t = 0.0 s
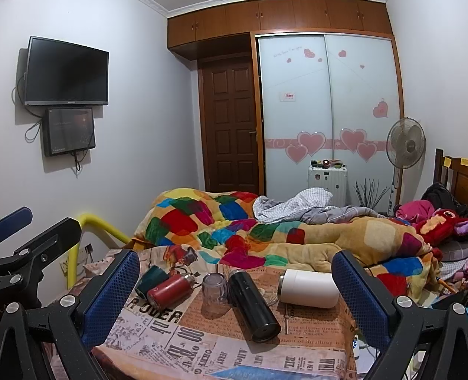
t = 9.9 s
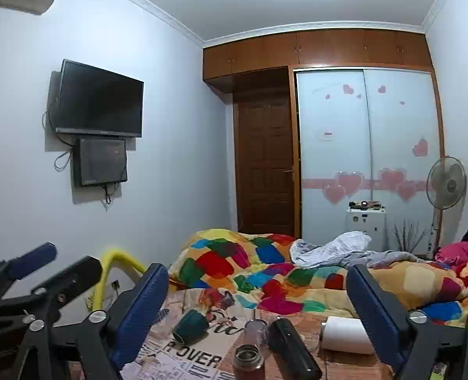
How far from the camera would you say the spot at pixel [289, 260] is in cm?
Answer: 125 cm
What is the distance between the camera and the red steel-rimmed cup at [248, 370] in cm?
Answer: 33 cm
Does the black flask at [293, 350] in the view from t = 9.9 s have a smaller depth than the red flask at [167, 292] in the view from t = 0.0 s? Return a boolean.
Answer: true
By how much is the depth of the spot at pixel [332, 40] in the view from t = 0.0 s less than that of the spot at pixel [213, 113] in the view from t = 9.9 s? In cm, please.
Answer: 109 cm
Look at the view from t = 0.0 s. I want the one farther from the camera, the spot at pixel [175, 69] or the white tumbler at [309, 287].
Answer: the spot at pixel [175, 69]
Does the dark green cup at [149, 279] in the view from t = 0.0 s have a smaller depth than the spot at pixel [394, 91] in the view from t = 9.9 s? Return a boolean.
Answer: true
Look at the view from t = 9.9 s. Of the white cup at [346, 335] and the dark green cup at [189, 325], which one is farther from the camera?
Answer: the dark green cup
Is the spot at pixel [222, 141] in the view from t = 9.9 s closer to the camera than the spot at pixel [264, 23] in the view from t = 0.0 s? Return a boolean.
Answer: false
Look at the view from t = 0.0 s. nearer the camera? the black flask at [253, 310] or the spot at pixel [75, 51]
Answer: the black flask at [253, 310]
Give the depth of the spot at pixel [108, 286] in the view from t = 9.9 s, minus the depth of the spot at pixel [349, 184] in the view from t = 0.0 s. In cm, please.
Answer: -74 cm
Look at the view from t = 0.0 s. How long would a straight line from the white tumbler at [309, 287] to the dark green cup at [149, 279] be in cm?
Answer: 40 cm
